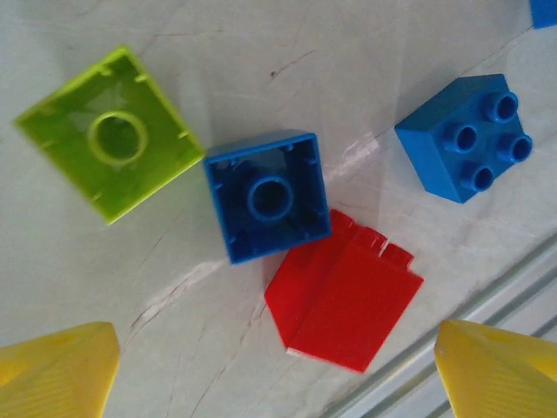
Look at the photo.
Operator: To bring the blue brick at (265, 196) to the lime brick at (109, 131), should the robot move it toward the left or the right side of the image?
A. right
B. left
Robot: B. left
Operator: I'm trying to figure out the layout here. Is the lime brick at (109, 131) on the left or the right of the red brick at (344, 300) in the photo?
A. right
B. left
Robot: B. left
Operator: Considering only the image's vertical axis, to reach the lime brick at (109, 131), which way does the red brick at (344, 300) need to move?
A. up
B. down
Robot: A. up
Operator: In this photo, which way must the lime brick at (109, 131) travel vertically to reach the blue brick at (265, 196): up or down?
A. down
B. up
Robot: A. down
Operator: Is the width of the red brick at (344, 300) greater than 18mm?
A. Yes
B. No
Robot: A. Yes
